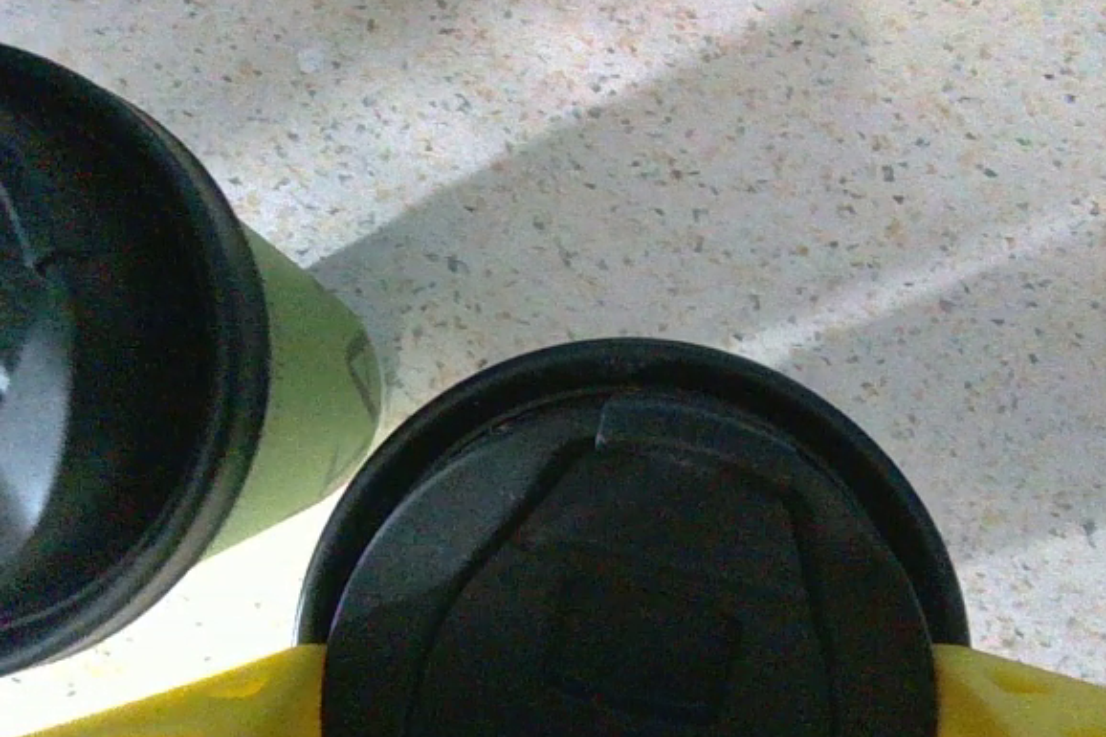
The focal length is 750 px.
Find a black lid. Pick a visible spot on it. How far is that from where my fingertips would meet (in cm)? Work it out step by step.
Where the fingertips would meet: pixel (626, 688), depth ≈ 9.3 cm
Black lid: pixel (632, 632), depth ≈ 8.3 cm
Ahead = object depth - fingertip depth = 8.3 - 9.3 = -1.0 cm
Right of the fingertips ≈ 0.1 cm
Down from the fingertips ≈ -1.0 cm
Total distance = √(ahead² + right² + down²) = √((-1.0)² + 0.1² + (-1.0)²) = 1.4 cm
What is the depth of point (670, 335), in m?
0.207
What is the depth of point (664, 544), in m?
0.082
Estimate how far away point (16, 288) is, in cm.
8.5
